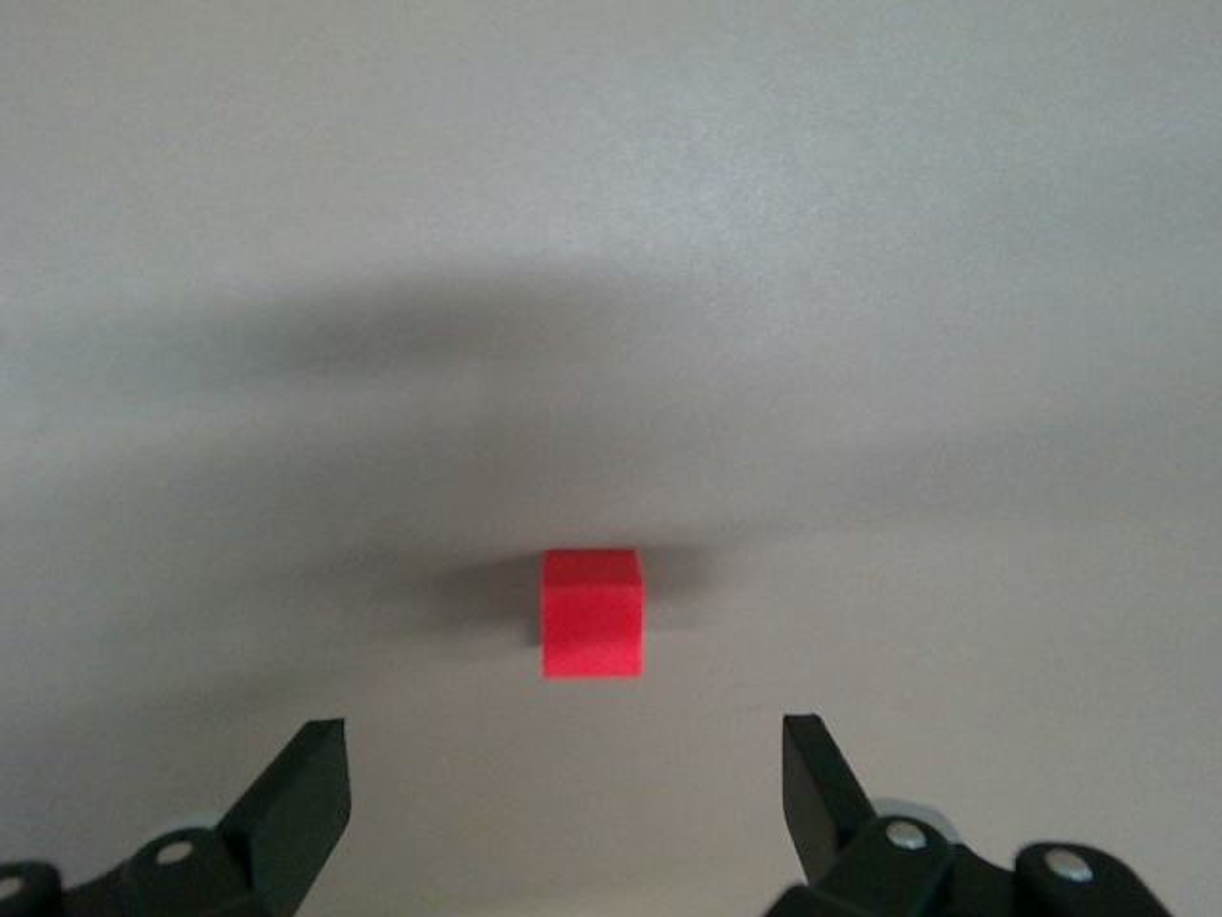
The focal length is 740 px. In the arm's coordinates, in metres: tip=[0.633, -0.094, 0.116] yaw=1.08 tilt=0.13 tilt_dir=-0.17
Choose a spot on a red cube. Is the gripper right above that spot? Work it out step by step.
Red cube: at (594, 612)
Spot straight below the gripper: (570, 560)
Offset right in the image: about 0.008 m
Offset up in the image: about -0.014 m
Image right, in the arm's axes = (cos(yaw), sin(yaw)) = (cos(1.08), sin(1.08)) = (0.471, 0.882)
Image up, in the arm's axes = (-sin(yaw), cos(yaw)) = (-0.882, 0.471)
Move = offset right * image right + offset up * image up = 0.008 * (0.471, 0.882) + (-0.014) * (-0.882, 0.471) = (0.016, 0.000) m
Goal = tip + move = (0.633, -0.094) + (0.016, 0.000) = (0.649, -0.094) m
Length of the move = sqrt(0.016^2 + 0.000^2) = 0.016 m
Lined up (within 0.02 m)? 0.016 < 0.02, so yes
